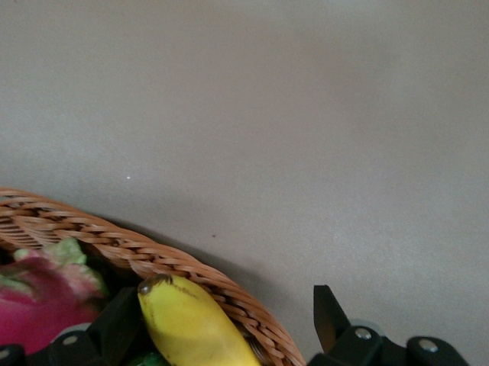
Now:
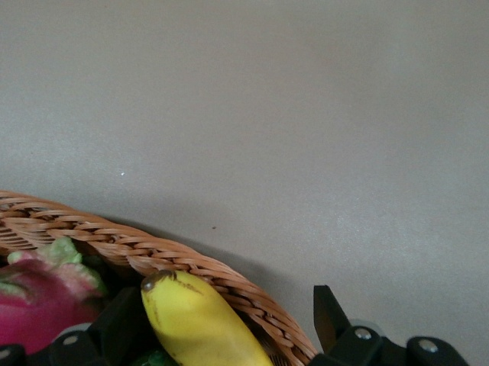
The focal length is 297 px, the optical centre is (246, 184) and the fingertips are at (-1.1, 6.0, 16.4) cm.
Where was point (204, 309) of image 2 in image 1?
[199, 312]
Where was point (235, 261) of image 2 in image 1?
[233, 270]
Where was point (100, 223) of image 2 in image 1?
[106, 226]
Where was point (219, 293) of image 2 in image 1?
[216, 301]
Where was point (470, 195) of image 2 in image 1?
[464, 220]
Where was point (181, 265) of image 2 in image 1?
[181, 272]
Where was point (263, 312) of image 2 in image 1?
[257, 322]
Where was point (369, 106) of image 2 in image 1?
[371, 126]
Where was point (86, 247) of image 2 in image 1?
[91, 248]
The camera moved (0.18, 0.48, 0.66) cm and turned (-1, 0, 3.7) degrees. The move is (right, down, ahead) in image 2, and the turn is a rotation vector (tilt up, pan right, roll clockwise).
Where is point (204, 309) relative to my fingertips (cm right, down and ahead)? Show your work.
Match in image 1: (199, 312)
Lens distortion: small
Corrected for the turn = (199, 312) rotated by (1, 0, -3.7) degrees = (207, 309)
Parallax in x = 207 − 204 = 3 px, too small to triangulate
Depth by eye ≈ 13.4 cm
Right of the camera = (x − centre x) × depth / focal length = (204 − 246) × 13.4 / 297 = -1.9 cm
Down from the camera = (y − centre y) × depth / focal length = (309 − 184) × 13.4 / 297 = 5.6 cm
From the fingertips = (right, down, depth) − fingertips = (-1.9, 5.6, 13.4) − (-1.1, 6.0, 16.4) = (-0.8, -0.4, -3.0) cm
Would closing now pinch that exact spot? maybe
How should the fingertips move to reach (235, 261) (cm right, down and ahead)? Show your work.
Match in image 1: (233, 270)
Lens distortion: small
Corrected for the turn = (233, 270) rotated by (1, 0, -3.7) degrees = (238, 265)
Parallax in y = 265 − 261 = 4 px, too small to triangulate
Depth by eye ≈ 22.5 cm
Right of the camera = (x − centre x) × depth / focal length = (235 − 246) × 22.5 / 297 = -0.8 cm
Down from the camera = (y − centre y) × depth / focal length = (261 − 184) × 22.5 / 297 = 5.8 cm
From the fingertips = (right, down, depth) − fingertips = (-0.8, 5.8, 22.5) − (-1.1, 6.0, 16.4) = (0.3, -0.2, 6.1) cm
Would closing now pinch that exact spot? no
